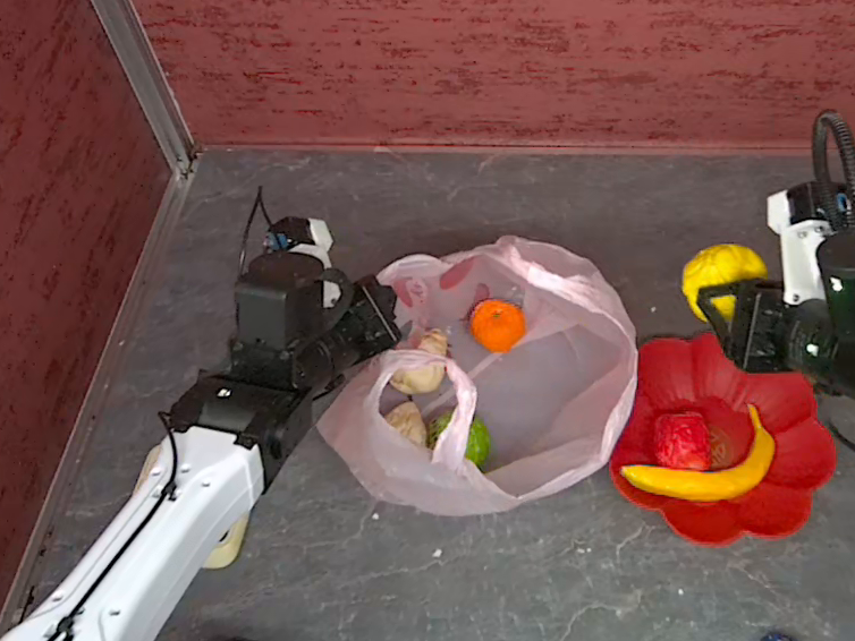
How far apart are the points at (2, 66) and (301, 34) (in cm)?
35.8
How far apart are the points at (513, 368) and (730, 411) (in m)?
0.27
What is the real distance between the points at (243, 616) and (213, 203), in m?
0.58
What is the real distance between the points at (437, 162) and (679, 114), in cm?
36.9
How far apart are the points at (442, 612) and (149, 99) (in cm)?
81.3
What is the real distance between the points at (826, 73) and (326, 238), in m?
0.76
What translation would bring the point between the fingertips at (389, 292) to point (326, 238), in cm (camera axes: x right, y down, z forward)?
-4.6, -5.6, -7.3
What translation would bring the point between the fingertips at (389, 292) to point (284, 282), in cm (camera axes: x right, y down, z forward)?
-3.9, -2.5, -22.3
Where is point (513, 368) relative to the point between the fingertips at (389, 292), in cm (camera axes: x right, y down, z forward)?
12.1, 10.7, 17.5
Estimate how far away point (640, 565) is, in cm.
85.8
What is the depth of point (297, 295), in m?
0.62
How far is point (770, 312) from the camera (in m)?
0.61
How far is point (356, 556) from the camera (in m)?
0.86
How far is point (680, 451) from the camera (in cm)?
88.0
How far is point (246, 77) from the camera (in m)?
1.17
